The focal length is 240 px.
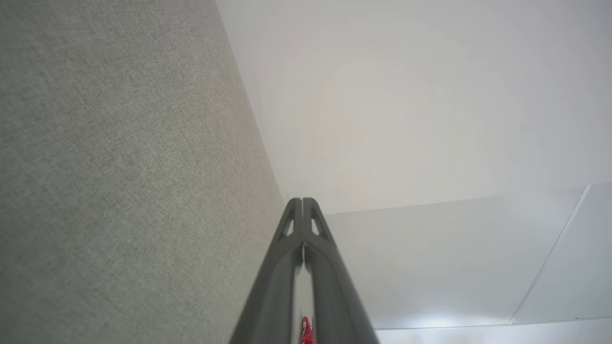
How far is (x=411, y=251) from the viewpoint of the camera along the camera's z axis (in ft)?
2.755

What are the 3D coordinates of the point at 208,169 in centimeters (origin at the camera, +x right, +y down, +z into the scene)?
(-9.7, 0.8, 23.3)

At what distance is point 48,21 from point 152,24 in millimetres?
85

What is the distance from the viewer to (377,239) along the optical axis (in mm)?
841

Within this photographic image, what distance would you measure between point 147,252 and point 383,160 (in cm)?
59.6

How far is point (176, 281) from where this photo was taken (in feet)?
0.584

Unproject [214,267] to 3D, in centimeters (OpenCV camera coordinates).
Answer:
(-8.8, 10.3, 22.5)

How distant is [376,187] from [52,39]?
2.311ft

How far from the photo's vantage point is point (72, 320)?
0.111 meters

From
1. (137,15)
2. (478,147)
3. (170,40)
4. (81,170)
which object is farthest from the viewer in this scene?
(478,147)

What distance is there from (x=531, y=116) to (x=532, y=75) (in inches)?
3.91

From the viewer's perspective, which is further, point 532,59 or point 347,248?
point 347,248

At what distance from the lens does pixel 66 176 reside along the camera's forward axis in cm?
11.6

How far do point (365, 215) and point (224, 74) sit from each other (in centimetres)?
64.3

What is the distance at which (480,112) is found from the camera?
1.734ft

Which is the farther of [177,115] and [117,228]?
[177,115]

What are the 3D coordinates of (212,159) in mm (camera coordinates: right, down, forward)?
(-96, -2, 242)

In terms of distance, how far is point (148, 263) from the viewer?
0.157 metres

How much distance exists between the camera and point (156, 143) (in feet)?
0.571

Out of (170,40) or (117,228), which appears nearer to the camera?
(117,228)

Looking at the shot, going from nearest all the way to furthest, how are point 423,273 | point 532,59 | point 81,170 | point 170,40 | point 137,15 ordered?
point 81,170 → point 137,15 → point 170,40 → point 532,59 → point 423,273

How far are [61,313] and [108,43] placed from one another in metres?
0.158

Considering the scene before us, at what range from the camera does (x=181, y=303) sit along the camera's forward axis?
7.13 inches
